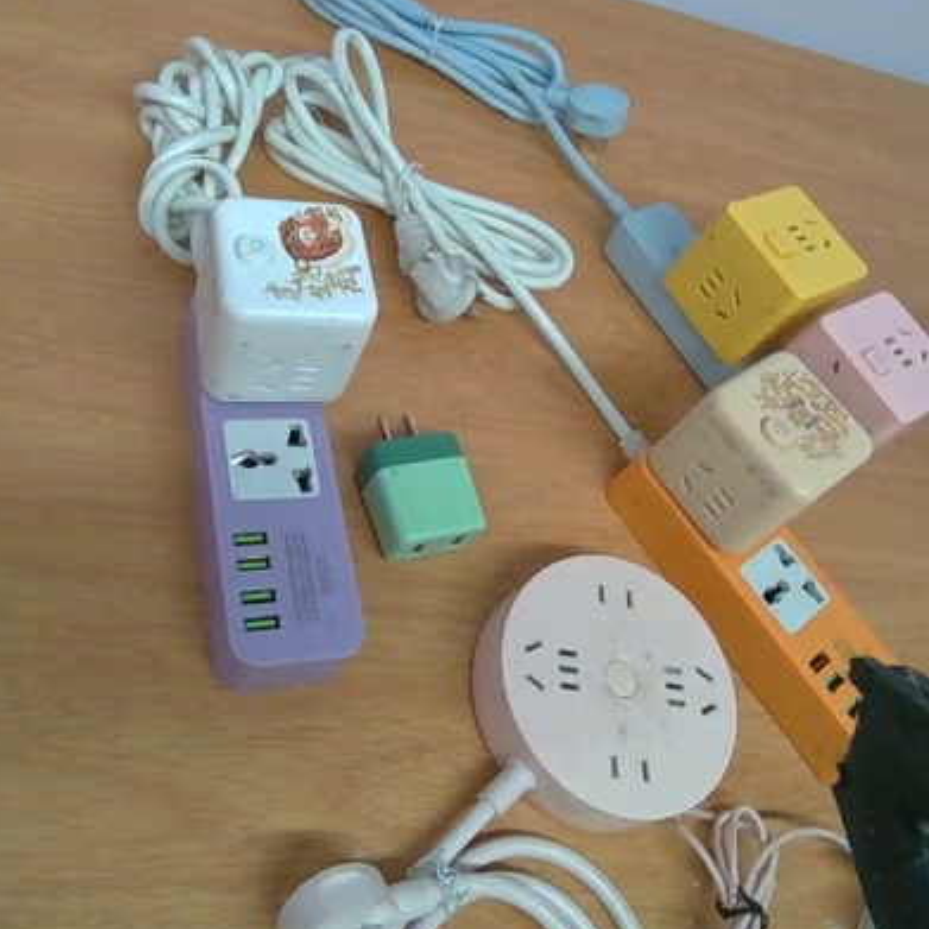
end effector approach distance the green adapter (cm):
24.6
